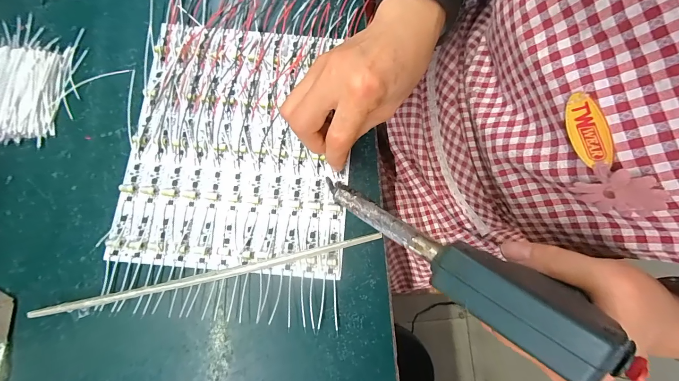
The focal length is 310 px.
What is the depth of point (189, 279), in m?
0.247
